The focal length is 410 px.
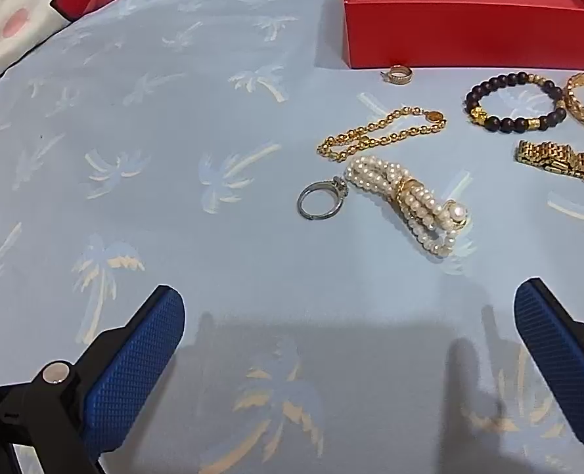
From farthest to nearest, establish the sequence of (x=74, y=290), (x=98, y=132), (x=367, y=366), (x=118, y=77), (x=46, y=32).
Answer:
1. (x=46, y=32)
2. (x=118, y=77)
3. (x=98, y=132)
4. (x=74, y=290)
5. (x=367, y=366)

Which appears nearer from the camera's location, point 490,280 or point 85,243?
point 490,280

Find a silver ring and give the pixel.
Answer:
(320,197)

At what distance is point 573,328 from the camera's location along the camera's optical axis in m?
0.08

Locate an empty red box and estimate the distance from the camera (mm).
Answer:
(496, 39), 207 mm

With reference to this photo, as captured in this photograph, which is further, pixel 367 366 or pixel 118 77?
pixel 118 77

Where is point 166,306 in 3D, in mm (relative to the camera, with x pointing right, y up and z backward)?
(-35, -20, -109)

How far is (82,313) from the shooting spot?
0.538 ft

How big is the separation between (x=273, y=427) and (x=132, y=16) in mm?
449

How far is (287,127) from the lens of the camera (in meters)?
0.22

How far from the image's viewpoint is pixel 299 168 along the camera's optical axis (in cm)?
19.7

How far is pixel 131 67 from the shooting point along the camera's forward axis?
1.001 feet

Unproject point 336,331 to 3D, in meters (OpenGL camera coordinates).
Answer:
(0.015, -0.035, -0.143)

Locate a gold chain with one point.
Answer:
(379,130)

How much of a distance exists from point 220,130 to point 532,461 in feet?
0.72

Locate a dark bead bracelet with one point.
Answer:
[516,103]

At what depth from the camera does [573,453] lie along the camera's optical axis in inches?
3.77

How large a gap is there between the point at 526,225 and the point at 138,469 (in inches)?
7.18

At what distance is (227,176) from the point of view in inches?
7.98

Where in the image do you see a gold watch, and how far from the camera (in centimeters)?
(578, 163), 16.1 centimeters

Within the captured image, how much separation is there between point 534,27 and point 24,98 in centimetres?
43.4

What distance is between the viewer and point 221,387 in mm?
137

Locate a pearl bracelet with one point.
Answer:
[411,199]
